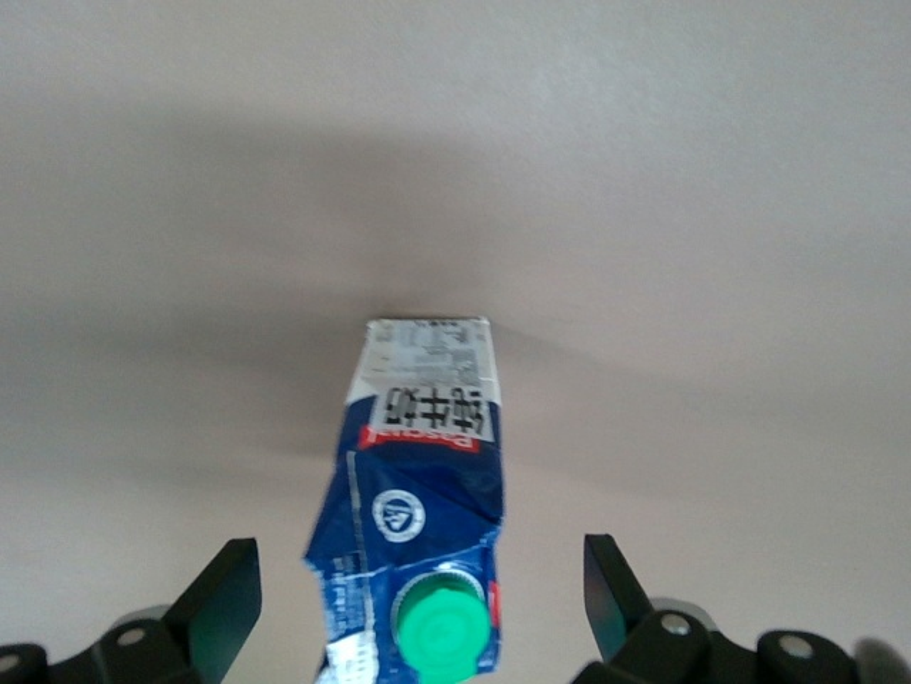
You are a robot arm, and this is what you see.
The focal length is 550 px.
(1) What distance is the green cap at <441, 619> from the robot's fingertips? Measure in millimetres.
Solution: Approximately 31 millimetres.
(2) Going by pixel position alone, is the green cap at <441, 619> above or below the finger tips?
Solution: Below.
